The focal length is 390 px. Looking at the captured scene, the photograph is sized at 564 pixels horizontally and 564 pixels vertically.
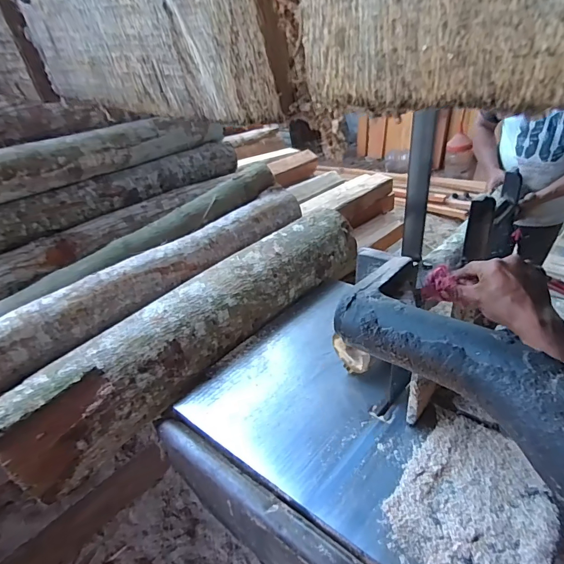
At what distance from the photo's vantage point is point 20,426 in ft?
2.444

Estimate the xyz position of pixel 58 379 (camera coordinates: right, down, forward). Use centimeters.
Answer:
(-45.5, 20.5, 81.7)

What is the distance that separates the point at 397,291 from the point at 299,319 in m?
0.686

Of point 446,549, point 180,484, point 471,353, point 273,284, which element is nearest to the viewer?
point 471,353

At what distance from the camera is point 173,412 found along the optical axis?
0.878m

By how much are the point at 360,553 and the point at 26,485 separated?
0.628 m

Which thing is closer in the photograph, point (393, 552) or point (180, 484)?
point (393, 552)

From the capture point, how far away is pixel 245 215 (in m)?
1.355

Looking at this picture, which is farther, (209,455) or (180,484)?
(180,484)

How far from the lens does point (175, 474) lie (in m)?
1.404

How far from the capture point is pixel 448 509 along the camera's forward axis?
601 mm

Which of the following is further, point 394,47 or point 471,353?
point 471,353

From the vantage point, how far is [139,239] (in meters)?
1.189

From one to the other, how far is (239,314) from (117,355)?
0.318 meters

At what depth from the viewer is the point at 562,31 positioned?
66mm

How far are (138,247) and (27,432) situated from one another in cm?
57.3

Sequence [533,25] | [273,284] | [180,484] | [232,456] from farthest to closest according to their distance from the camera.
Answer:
[180,484], [273,284], [232,456], [533,25]

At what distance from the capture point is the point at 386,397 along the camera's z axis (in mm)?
830

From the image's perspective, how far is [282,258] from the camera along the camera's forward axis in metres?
1.188

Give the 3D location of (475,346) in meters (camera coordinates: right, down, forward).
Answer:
(0.175, 0.059, 0.337)

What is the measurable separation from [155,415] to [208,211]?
2.271 feet

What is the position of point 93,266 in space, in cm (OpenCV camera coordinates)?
(-51.2, -3.4, 112.8)

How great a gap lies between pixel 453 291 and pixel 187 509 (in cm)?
130.0
